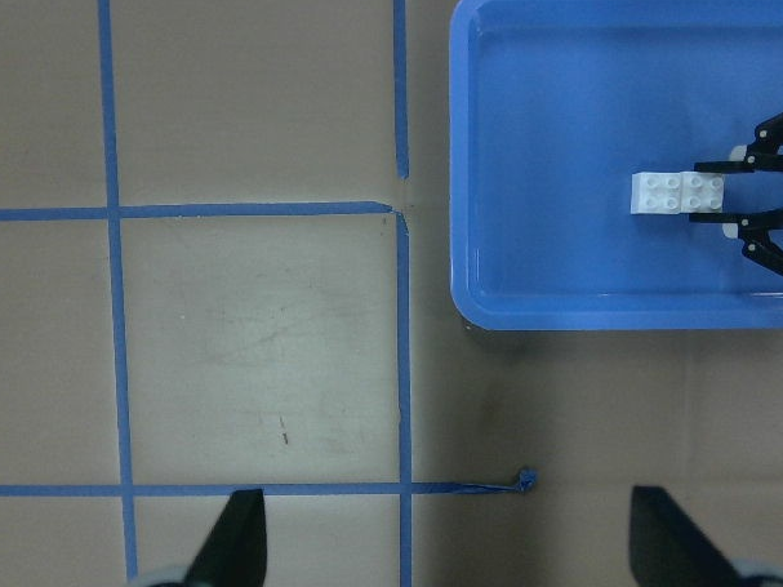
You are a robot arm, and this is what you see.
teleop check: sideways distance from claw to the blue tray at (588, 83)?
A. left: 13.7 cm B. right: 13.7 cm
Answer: B.
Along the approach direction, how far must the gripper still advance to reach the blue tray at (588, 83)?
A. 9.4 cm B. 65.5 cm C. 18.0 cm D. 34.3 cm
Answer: D.
